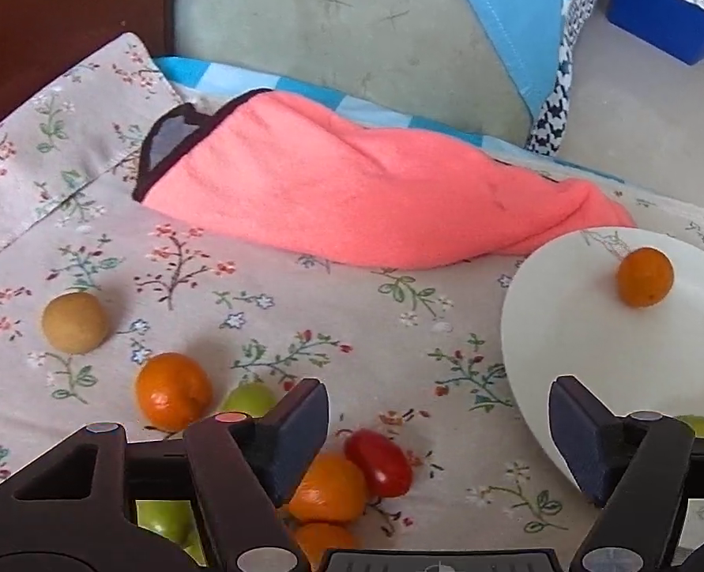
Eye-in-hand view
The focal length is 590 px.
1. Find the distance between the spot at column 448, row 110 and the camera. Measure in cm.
I'd say 42.8 centimeters.
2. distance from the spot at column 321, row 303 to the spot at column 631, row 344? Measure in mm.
roughly 161 millimeters
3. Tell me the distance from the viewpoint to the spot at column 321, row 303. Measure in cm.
It's about 29.0 centimeters away.
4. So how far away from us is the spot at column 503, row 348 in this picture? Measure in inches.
It's about 10.2 inches away.
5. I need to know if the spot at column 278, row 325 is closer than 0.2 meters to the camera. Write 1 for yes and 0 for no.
0
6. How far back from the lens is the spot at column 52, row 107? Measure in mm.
I'd estimate 328 millimeters.
